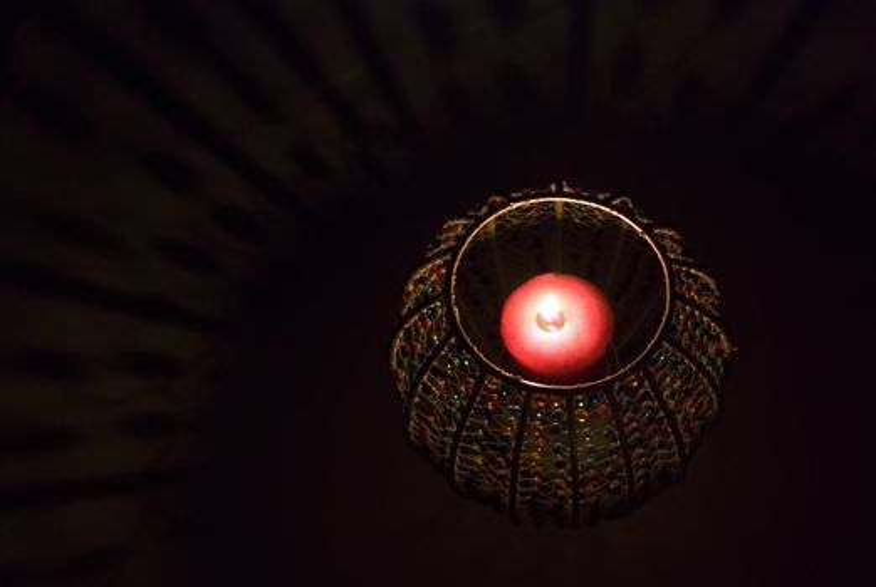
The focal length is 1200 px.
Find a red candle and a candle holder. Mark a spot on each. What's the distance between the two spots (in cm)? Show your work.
Red candle: at (557, 327), depth ~ 45.2 cm
Candle holder: at (541, 415), depth ~ 46.2 cm
Difference in the image plane ~ 3.4 cm
Depth difference = 46.2 - 45.2 = 1.0 cm
Total distance = sqrt(difference in the image plane**2 + depth difference**2) = sqrt(3.4**2 + 1.0**2) = 3.5 cm
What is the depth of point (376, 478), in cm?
55.6
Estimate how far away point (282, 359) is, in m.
0.564
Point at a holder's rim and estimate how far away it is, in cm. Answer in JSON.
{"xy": [571, 202], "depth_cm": 45.3}
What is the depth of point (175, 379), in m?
0.536
